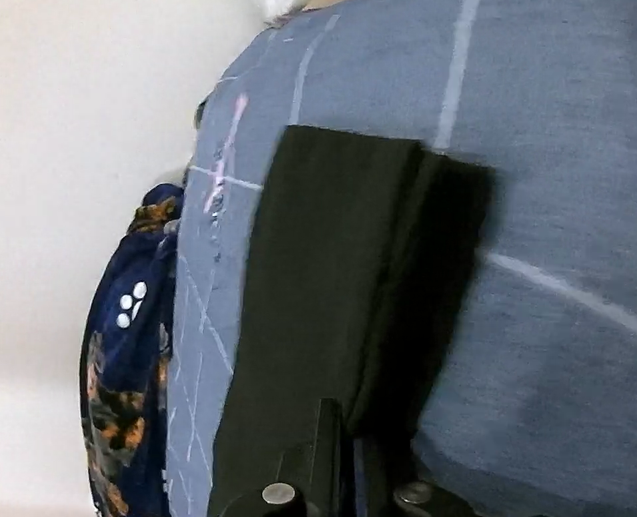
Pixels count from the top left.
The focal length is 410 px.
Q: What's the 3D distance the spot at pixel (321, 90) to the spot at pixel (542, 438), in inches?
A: 7 in.
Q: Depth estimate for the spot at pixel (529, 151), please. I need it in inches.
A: 3 in.
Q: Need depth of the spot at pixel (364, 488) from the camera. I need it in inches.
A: 3 in.
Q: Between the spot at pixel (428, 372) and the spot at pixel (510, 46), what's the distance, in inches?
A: 4 in.
